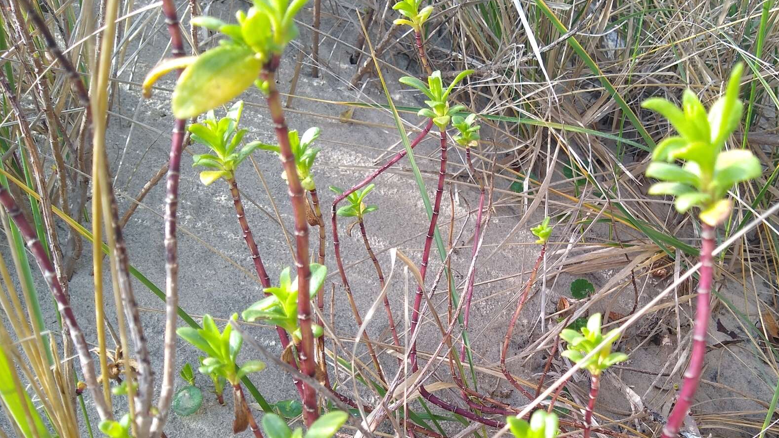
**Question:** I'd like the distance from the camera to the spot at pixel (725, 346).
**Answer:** Approx. 28.2 in

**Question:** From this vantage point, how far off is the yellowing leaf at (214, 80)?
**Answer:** Approx. 9.3 in

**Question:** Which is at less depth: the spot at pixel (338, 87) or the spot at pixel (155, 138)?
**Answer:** The spot at pixel (155, 138)

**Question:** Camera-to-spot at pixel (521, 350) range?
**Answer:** Approx. 26.9 in

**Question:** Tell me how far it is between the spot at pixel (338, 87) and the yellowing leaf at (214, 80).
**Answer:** Approx. 23.7 in

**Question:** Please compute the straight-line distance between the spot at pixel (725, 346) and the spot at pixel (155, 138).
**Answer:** Approx. 20.1 in

